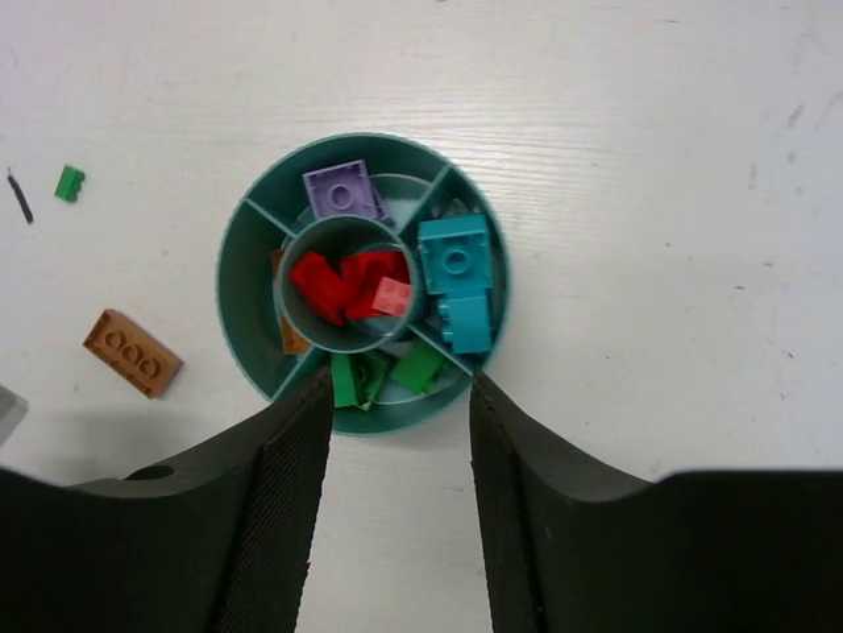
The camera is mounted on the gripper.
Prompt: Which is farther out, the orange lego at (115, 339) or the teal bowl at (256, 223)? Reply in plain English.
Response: the orange lego

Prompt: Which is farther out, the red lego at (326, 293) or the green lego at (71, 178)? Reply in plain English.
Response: the green lego

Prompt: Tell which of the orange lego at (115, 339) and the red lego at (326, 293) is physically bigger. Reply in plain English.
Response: That's the orange lego.

